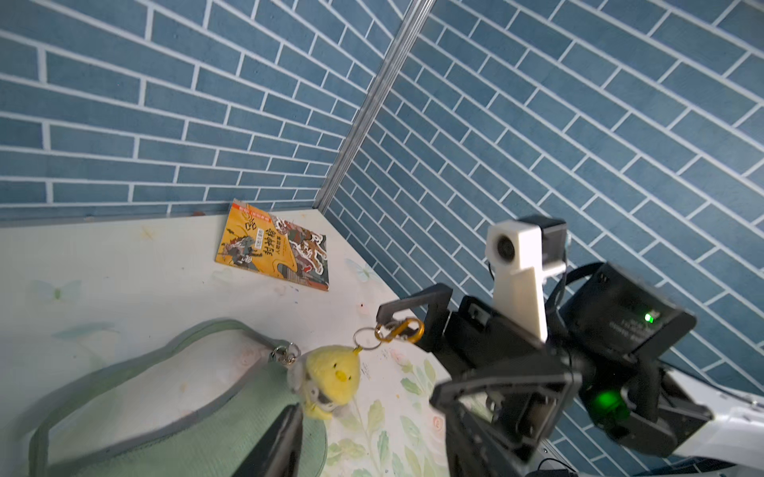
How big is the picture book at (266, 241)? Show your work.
Real size ~ 22.4 cm
Edges: (223, 230), (326, 257)
Size in pixels = sqrt((326 - 223)**2 + (257 - 230)**2) = 106 px
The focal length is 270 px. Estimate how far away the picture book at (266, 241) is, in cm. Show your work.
Depth = focal length * real size / size in pixels = 270 * 22.4 / 106 = 57.1 cm
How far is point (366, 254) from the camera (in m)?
0.818
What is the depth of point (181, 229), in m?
0.489
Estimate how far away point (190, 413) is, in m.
0.315
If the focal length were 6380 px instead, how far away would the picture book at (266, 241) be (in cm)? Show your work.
Depth = focal length * real size / size in pixels = 6380 * 22.4 / 106 = 1348.2 cm
